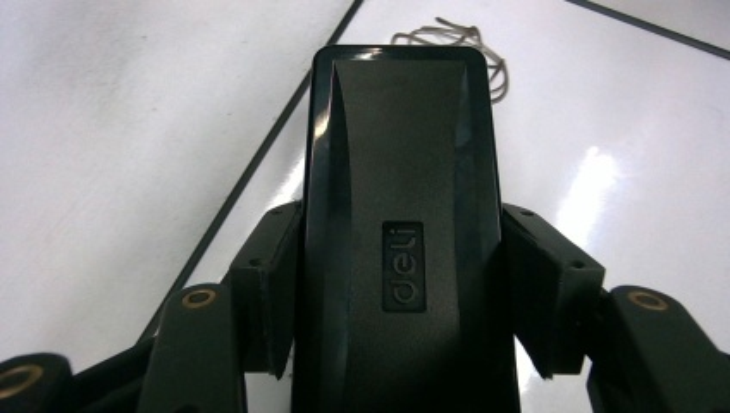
the black eraser at x=400, y=233 z-depth: 8.1 centimeters.
the surface at x=691, y=203 depth from viewpoint: 12.5 centimeters.
the surface at x=66, y=334 distance from lens: 12.0 centimeters.
range to the surface at x=114, y=138: 14.0 centimeters.
the surface at x=455, y=31 depth value: 14.5 centimeters.
